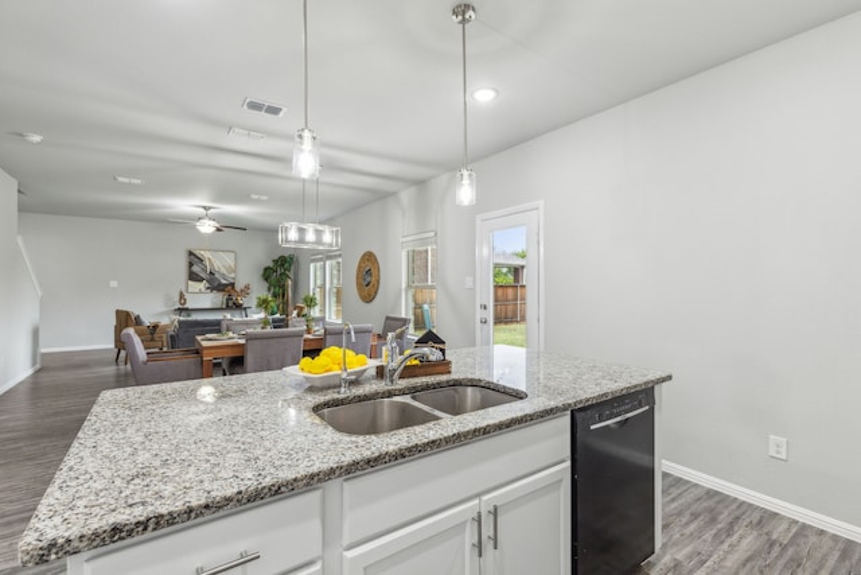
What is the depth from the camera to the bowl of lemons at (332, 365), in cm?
161.4
